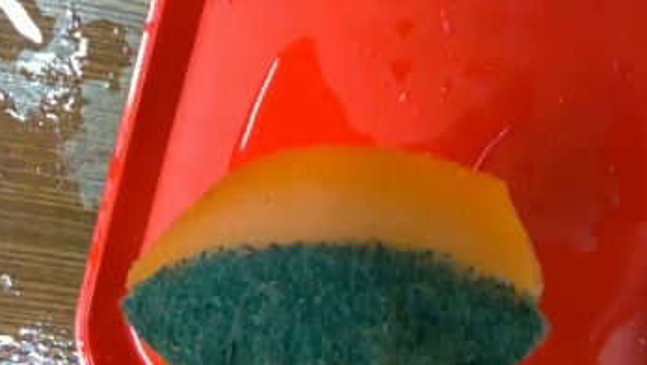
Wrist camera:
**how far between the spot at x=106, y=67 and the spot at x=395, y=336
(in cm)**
16.2

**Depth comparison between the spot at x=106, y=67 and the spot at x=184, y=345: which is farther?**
spot at x=106, y=67

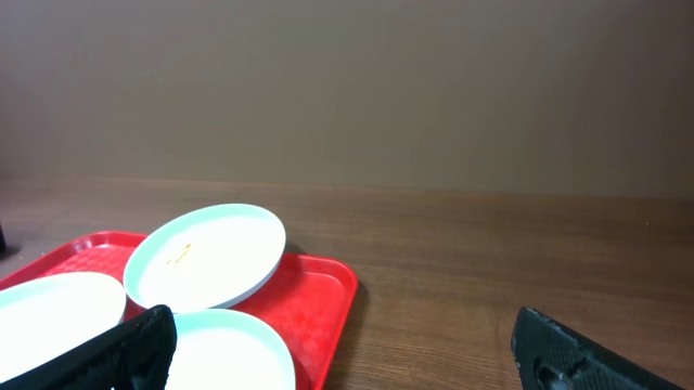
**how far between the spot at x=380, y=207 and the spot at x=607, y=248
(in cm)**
30.3

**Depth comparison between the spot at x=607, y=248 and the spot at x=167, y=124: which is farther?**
spot at x=167, y=124

